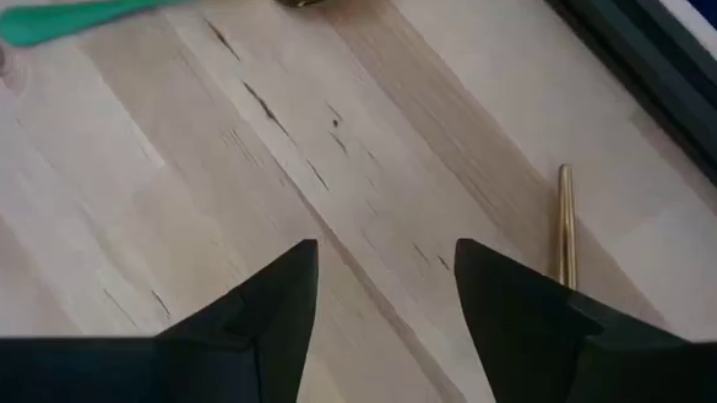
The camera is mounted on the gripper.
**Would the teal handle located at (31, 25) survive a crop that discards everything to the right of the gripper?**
yes

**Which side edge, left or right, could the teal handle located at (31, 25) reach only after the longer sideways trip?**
right

